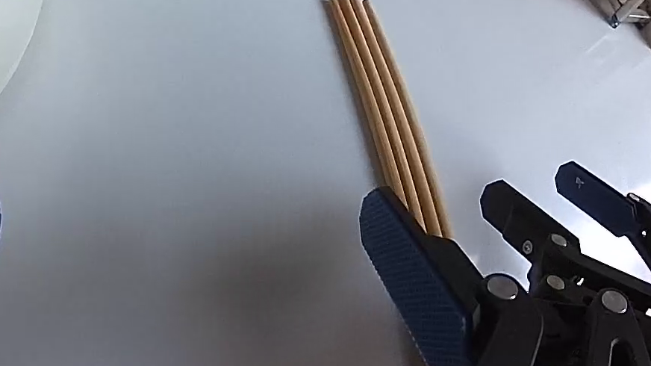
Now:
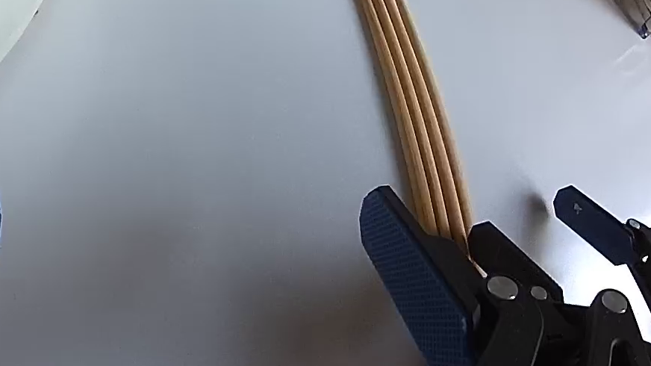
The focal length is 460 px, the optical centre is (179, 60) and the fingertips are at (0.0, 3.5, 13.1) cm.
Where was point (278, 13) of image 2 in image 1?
[255, 33]
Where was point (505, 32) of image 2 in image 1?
[473, 34]
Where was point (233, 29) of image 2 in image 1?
[213, 51]
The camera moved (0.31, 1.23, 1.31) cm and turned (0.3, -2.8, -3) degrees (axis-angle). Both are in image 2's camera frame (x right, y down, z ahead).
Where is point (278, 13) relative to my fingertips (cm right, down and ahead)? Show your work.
Same point in image 1: (255, 33)
Lens distortion: small
Without the rotation = (255, 33) rotated by (-0.3, 2.8, 3) degrees = (280, 40)
Parallax in y = 40 - 13 = 27 px
Pixels from centre = 40 - 60 = -20 px
Depth = (focal length × move down - pixels from centre × move ahead) / parallax = (460 × 1.23 - (-20) × 1.31) / 27 = (565.8 - (-26.2)) / 27 = 592 / 27 = 21.9 cm
Right of the camera = (x - centre x) × depth / focal length = (278 - 179) × 21.9 / 460 = 4.7 cm
Down from the camera = (y - centre y) × depth / focal length = (13 - 60) × 21.9 / 460 = -2.2 cm
Offset = (right, down, depth) - fingertips = (4.7, -2.2, 21.9) - (0.0, 3.5, 13.1) = (4.7, -5.7, 8.8) cm
Between the fingers? no
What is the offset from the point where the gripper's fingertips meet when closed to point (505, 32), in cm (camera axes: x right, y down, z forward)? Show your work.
Same point in image 1: (473, 34)
Lens distortion: too large to triangulate
Estimated depth ≈ 22.5 cm
Right of the camera ≈ 19.5 cm
Down from the camera ≈ -1.7 cm
Offset = (right, down, depth) - fingertips = (19.5, -1.7, 22.5) - (0.0, 3.5, 13.1) = (19.5, -5.2, 9.4) cm
Between the fingers? no
